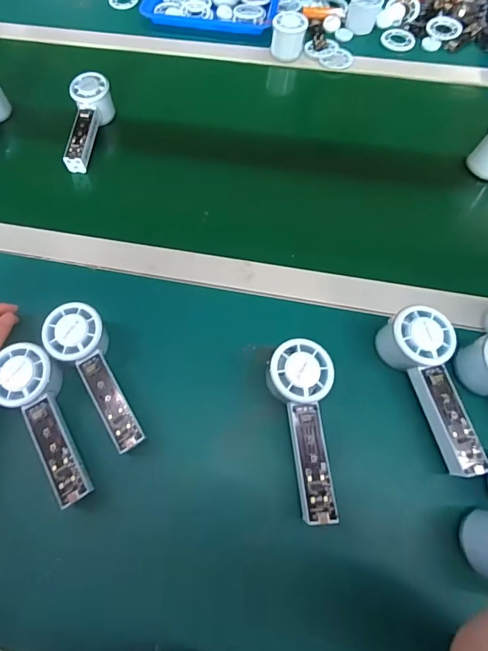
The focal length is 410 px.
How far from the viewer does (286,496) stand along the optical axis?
457 mm

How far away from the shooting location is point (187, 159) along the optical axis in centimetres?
80.9

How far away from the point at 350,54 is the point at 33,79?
649 millimetres

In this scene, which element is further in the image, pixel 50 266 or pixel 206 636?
pixel 50 266

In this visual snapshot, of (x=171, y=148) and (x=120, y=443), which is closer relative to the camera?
(x=120, y=443)

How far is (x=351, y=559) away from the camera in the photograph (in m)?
0.434

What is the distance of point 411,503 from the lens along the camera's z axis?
44.0 centimetres

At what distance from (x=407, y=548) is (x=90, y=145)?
1.943 feet

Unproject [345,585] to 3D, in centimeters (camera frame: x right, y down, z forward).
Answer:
(8.6, 22.4, 42.7)

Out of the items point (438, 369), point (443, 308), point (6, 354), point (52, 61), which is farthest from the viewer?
point (52, 61)

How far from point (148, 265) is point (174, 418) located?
7.17 inches

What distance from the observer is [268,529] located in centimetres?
44.6

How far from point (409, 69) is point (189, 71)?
0.390 metres

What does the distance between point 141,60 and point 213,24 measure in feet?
0.508

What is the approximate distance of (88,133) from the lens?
0.530 meters

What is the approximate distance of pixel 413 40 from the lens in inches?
26.80

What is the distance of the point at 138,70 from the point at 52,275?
0.445m

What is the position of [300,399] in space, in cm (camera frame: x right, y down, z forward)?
(4.9, 6.2, 40.3)

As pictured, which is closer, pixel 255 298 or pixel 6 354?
pixel 6 354

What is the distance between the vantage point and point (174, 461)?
0.448 meters

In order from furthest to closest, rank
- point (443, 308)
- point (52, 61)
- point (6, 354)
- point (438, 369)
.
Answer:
point (52, 61) > point (443, 308) > point (438, 369) > point (6, 354)

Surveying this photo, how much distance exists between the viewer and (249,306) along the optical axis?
0.476 meters

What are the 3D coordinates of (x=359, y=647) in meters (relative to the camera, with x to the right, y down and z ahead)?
(0.091, 0.259, 0.408)
